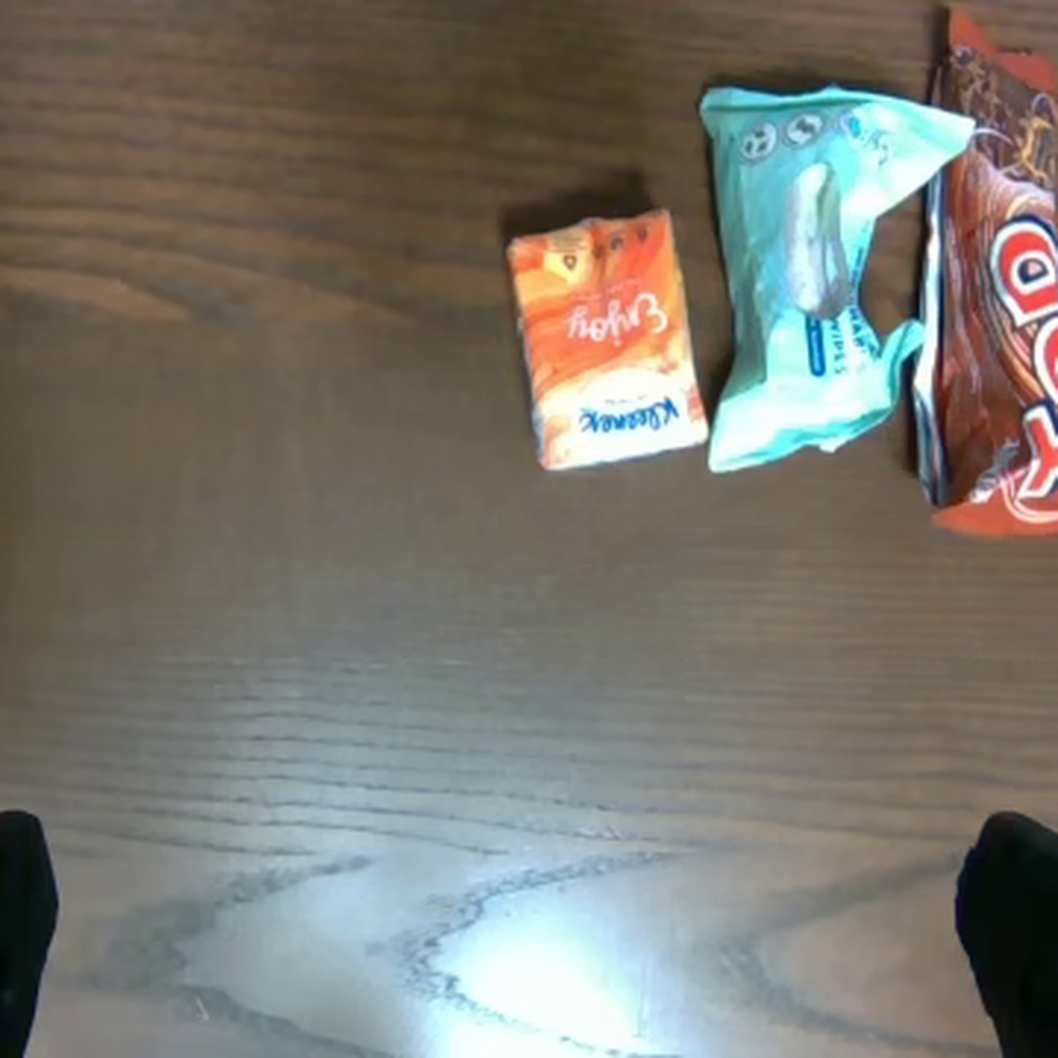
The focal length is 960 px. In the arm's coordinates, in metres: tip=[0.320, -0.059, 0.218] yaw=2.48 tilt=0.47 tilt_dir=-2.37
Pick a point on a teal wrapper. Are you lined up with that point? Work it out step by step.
Teal wrapper: at (833, 151)
Spot straight below the gripper: (454, 636)
Offset right in the image ≈ 0.110 m
Offset up in the image ≈ 0.150 m
Image right, in the arm's axes = (cos(yaw), sin(yaw)) = (cos(2.48), sin(2.48)) = (-0.789, 0.614)
Image up, in the arm's axes = (-sin(yaw), cos(yaw)) = (-0.614, -0.789)
Move = offset right × image right + offset up × image up = 0.110 × (-0.789, 0.614) + 0.150 × (-0.614, -0.789) = (-0.179, -0.051) m
Target = tip + move = (0.320, -0.059) + (-0.179, -0.051) = (0.141, -0.110) m
Distance to move = √((-0.179)² + (-0.051)²) = 0.186 m
Lined up (within 0.02 m)? 0.186 ≥ 0.02, so no
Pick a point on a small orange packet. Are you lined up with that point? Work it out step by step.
Small orange packet: at (592, 268)
Spot straight below the gripper: (454, 636)
Offset right in the image ≈ 0.041 m
Offset up in the image ≈ 0.117 m
Image right, in the arm's axes = (cos(yaw), sin(yaw)) = (cos(2.48), sin(2.48)) = (-0.789, 0.614)
Image up, in the arm's axes = (-sin(yaw), cos(yaw)) = (-0.614, -0.789)
Move = offset right × image right + offset up × image up = 0.041 × (-0.789, 0.614) + 0.117 × (-0.614, -0.789) = (-0.104, -0.067) m
Target = tip + move = (0.320, -0.059) + (-0.104, -0.067) = (0.216, -0.126) m
Distance to move = √((-0.104)² + (-0.067)²) = 0.124 m
Lined up (within 0.02 m)? 0.124 ≥ 0.02, so no
